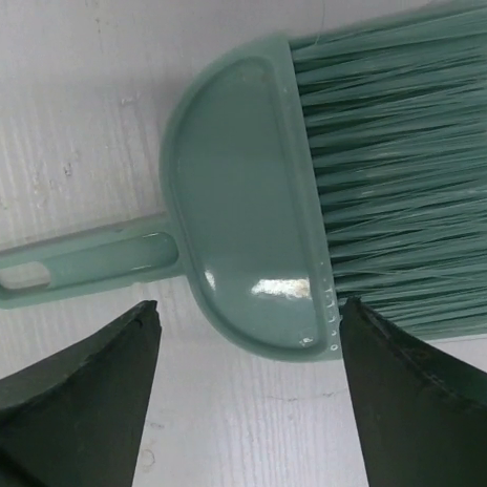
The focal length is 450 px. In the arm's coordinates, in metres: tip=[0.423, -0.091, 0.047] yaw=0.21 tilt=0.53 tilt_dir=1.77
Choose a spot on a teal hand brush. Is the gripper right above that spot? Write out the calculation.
Teal hand brush: at (259, 241)
Going straight down, the gripper lands at: (250, 277)
Gap right in the picture ≈ 0.003 m
Gap up in the picture ≈ 0.015 m
Picture right, in the arm's axes = (cos(yaw), sin(yaw)) = (cos(0.21), sin(0.21)) = (0.978, 0.208)
Picture up, in the arm's axes = (-sin(yaw), cos(yaw)) = (-0.208, 0.978)
Move = gap right × picture right + gap up × picture up = 0.003 × (0.978, 0.208) + 0.015 × (-0.208, 0.978) = (0.000, 0.015) m
New position = tip + move = (0.423, -0.091) + (0.000, 0.015) = (0.423, -0.076) m
Distance to move = √(0.000² + 0.015²) = 0.015 m
Lined up (within 0.02 m)? 0.015 < 0.02, so yes
